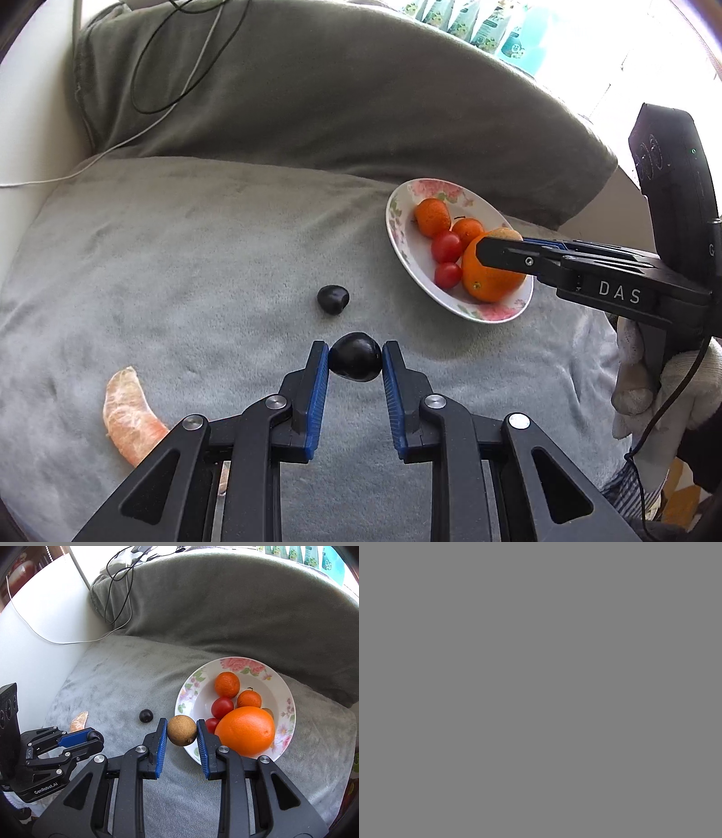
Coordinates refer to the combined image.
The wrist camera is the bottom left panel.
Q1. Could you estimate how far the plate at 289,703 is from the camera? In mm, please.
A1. 155

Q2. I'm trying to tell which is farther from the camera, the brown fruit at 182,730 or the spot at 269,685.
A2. spot at 269,685

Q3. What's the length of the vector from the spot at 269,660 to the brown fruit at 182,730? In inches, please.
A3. 8.7

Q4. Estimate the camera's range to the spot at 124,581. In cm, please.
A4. 23.8

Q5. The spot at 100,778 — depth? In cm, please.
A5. 4.9

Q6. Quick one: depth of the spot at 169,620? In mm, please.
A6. 292

